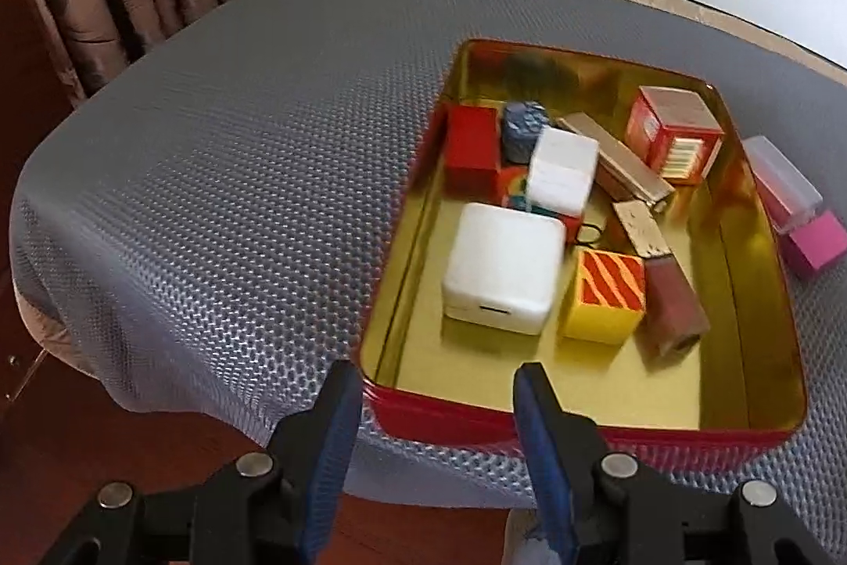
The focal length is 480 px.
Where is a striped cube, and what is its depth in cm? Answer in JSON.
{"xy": [602, 295], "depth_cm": 19.3}
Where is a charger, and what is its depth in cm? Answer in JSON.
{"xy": [503, 269], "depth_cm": 20.3}
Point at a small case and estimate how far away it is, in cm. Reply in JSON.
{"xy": [797, 205], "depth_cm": 23.7}
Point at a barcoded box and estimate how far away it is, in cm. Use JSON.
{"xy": [675, 135], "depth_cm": 24.2}
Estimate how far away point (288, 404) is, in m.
0.204
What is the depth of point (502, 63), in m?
0.296
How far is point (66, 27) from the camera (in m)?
0.520
